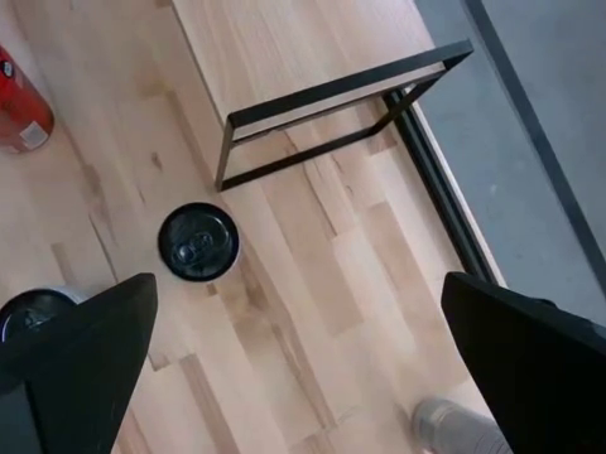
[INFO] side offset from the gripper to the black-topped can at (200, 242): 58 mm left
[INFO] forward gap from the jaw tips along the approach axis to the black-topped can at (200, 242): 160 mm
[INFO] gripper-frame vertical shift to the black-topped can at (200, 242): 54 mm down
